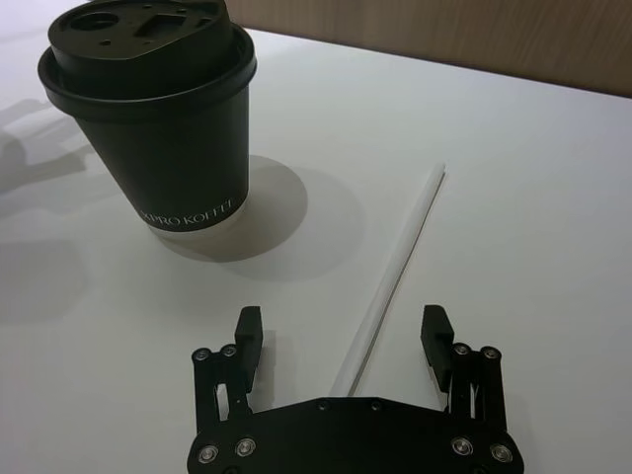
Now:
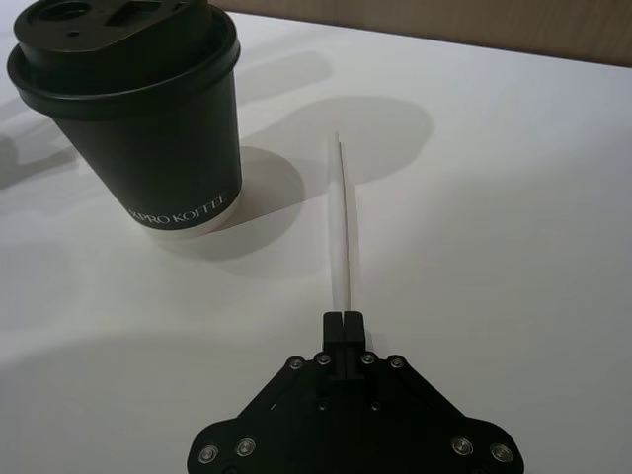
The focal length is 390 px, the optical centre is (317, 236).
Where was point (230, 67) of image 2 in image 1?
[246, 82]
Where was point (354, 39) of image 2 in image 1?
[354, 57]
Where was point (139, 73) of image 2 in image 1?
[166, 82]
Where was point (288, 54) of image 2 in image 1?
[291, 69]
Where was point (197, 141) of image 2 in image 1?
[212, 147]
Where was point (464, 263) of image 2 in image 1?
[459, 271]
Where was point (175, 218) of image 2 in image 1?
[185, 220]
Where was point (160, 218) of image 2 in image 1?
[171, 220]
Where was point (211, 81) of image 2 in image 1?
[231, 92]
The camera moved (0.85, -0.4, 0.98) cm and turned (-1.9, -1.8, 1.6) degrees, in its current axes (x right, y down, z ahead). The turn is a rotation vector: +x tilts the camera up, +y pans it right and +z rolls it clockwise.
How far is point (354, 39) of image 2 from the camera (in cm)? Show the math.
In image 1: (354, 57)
Lens distortion: small
Without the rotation = (354, 57) rotated by (1.9, 1.8, -1.6) degrees = (362, 39)
Disparity in x = 362 - 354 = 8 px, too small to triangulate
Depth by eye ~ 35.7 cm
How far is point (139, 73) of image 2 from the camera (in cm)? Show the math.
In image 1: (166, 82)
Lens distortion: small
Without the rotation = (166, 82) rotated by (1.9, 1.8, -1.6) degrees = (174, 73)
Disparity in x = 174 - 139 = 35 px
Pixels from centre = 174 - 317 = -143 px
Depth = (focal length * move right - pixels from centre * move ahead) / disparity = (390 * 0.85 - (-143) * 0.98) / 35 = (331.5 - (-140.14)) / 35 = 471.64 / 35 = 13.5 cm
